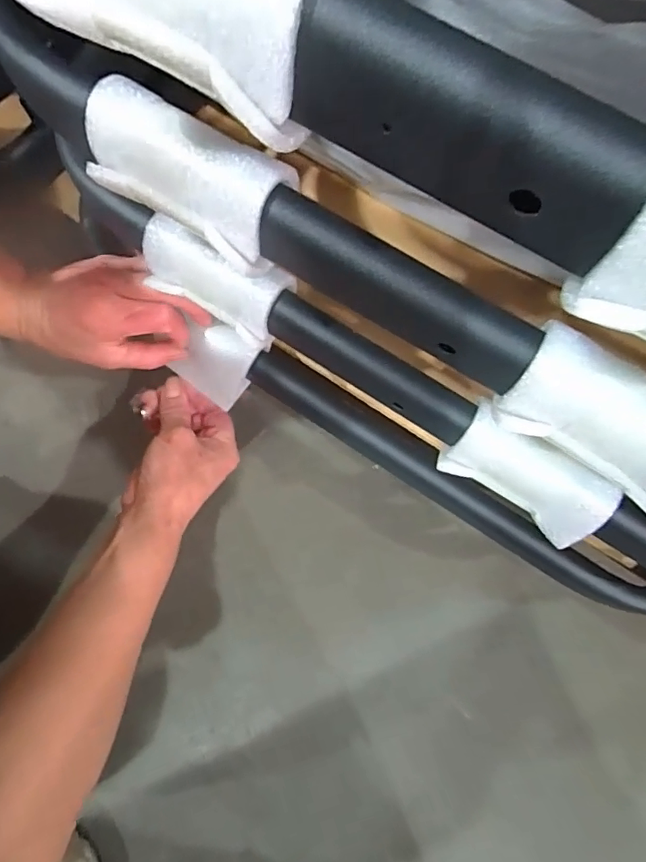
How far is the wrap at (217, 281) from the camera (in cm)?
28.0
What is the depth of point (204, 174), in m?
0.185
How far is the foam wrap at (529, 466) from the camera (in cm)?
26.1
